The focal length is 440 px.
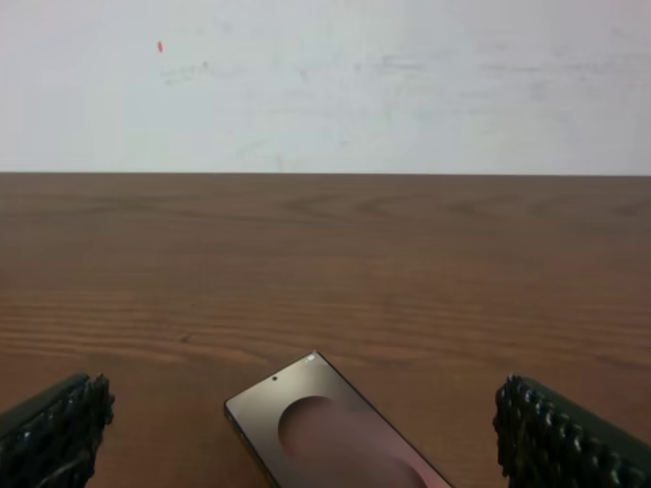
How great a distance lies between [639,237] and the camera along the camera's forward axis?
482 mm

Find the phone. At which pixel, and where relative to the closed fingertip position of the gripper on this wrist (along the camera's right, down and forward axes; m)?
(303, 397), offset (-0.009, 0.066, 0.189)

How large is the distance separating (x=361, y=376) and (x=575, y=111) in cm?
48.1

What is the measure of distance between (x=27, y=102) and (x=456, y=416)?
61.7 cm

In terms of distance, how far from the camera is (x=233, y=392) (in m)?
0.30

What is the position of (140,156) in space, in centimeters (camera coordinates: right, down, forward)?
(-25.6, -12.1, 59.5)

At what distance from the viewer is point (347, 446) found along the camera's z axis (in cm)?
25.7

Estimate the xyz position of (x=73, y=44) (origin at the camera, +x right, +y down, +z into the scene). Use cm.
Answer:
(-30.6, -24.3, 51.5)

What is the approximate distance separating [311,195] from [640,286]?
1.147ft

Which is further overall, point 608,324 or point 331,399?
point 608,324

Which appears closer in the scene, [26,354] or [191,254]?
[26,354]

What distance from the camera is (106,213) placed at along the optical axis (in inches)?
19.90

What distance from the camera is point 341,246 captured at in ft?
1.49

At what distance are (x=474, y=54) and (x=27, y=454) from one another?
1.915ft

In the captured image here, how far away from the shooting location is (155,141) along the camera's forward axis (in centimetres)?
58.4

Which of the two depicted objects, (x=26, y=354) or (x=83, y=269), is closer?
(x=26, y=354)

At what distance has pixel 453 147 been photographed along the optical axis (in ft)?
1.97

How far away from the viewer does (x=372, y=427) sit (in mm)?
268
